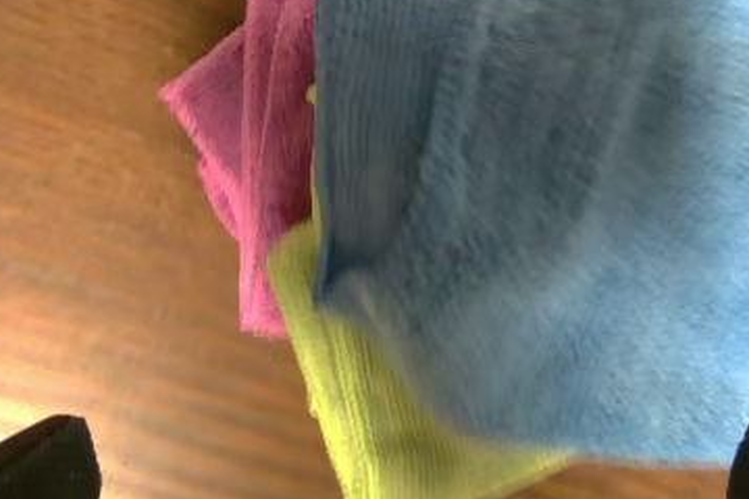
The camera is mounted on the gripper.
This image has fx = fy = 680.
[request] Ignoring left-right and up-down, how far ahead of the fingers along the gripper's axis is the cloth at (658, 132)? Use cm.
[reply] 6cm
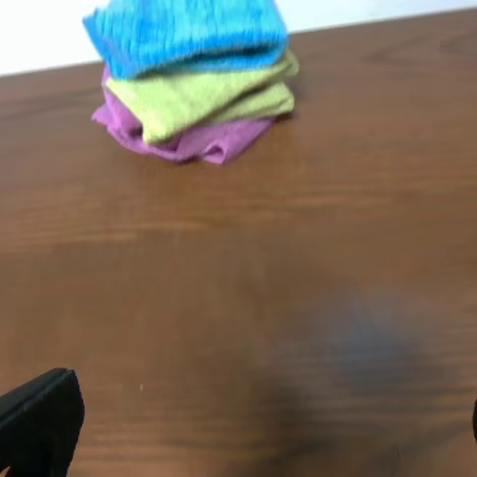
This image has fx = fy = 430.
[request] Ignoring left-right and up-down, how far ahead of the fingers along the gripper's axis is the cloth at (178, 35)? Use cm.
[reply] 32cm
